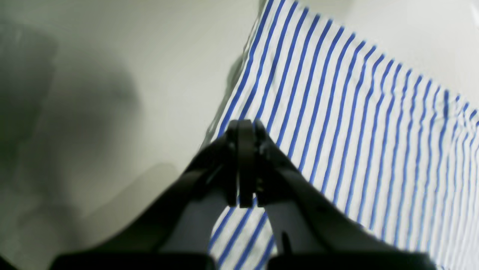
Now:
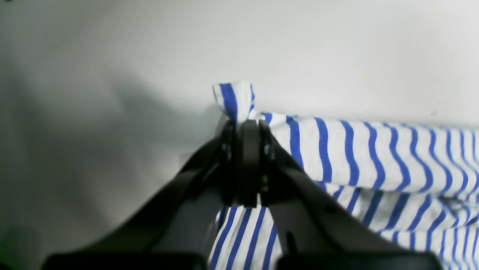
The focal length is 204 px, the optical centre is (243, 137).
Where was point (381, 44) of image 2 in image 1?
[364, 94]
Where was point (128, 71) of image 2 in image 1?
[130, 39]
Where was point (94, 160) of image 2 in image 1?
[59, 117]
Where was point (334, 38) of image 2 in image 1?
[329, 76]
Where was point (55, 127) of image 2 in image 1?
[24, 69]
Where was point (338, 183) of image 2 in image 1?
hidden
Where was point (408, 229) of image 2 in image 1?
hidden
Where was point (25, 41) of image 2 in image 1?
out of view
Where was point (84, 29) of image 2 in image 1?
out of view
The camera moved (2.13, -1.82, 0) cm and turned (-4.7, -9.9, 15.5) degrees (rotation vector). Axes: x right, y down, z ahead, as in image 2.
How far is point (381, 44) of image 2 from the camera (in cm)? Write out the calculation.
In image 1: (364, 94)
Lens distortion: small
Without the rotation = (364, 94) rotated by (4.7, 9.9, -15.5) degrees = (400, 28)
Parallax in x = 400 - 381 = 19 px
Pixels from centre = 400 - 243 = 157 px
Depth = (focal length · move right - pixels from centre · move ahead) / parallax = (204 · 2.13 - 157 · 0) / 19 = (434.52 - 0) / 19 = 434.52 / 19 = 22.9 cm
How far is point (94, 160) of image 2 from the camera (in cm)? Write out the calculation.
In image 1: (59, 117)
Lens distortion: small
Without the rotation = (59, 117) rotated by (4.7, 9.9, -15.5) degrees = (113, 143)
Parallax in x = 113 - 94 = 19 px
Pixels from centre = 113 - 243 = -130 px
Depth = (focal length · move right - pixels from centre · move ahead) / parallax = (204 · 2.13 - (-130) · 0) / 19 = (434.52 - 0) / 19 = 434.52 / 19 = 22.9 cm
